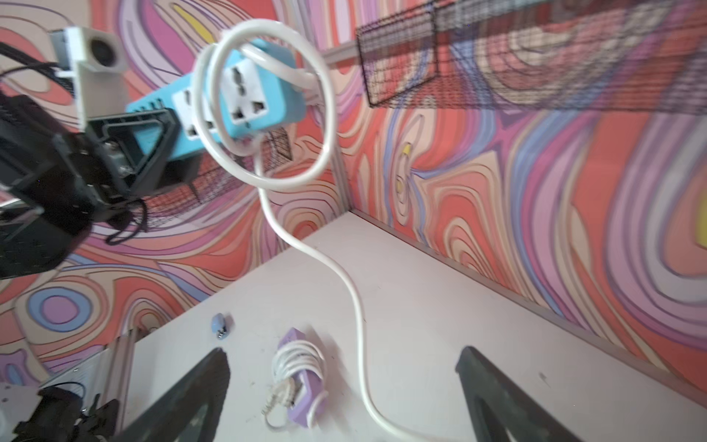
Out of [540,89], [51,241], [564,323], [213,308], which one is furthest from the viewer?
[213,308]

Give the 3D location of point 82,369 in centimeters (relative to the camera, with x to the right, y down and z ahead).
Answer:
(-62.9, 33.8, 60.0)

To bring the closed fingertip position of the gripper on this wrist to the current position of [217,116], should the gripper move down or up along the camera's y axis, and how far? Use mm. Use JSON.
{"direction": "up", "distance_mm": 119}

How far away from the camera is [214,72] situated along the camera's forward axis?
162 mm

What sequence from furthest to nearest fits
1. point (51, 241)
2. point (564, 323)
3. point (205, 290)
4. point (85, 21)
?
point (205, 290), point (85, 21), point (564, 323), point (51, 241)

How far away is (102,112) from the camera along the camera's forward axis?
23.3 cm

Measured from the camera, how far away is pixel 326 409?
404mm

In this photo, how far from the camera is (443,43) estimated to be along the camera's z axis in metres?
0.427

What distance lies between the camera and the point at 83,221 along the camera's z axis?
10.90 inches

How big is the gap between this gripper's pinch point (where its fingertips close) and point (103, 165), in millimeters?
268

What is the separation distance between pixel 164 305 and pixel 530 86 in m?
0.945

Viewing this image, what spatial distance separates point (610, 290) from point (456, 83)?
0.396 meters

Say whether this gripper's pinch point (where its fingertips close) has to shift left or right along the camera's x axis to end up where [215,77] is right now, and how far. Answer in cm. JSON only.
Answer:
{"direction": "left", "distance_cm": 8.4}

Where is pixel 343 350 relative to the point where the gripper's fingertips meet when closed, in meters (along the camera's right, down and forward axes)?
(0.003, 0.182, 0.381)

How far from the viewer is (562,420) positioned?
327 millimetres

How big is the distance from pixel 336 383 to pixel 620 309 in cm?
46.5

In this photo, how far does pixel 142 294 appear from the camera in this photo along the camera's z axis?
0.670m

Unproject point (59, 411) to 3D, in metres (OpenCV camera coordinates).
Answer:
(-0.435, 0.275, 0.381)

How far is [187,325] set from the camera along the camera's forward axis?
2.096 ft

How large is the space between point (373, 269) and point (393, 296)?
99 mm

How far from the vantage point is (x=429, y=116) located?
0.515 m

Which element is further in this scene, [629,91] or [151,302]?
[151,302]

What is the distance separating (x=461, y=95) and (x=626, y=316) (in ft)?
1.360

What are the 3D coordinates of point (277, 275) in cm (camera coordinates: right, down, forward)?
(-18.2, 14.6, 70.8)

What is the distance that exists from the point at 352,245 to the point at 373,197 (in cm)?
16.8

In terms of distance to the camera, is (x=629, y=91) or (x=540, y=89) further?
(x=540, y=89)

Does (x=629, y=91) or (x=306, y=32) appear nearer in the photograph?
(x=629, y=91)
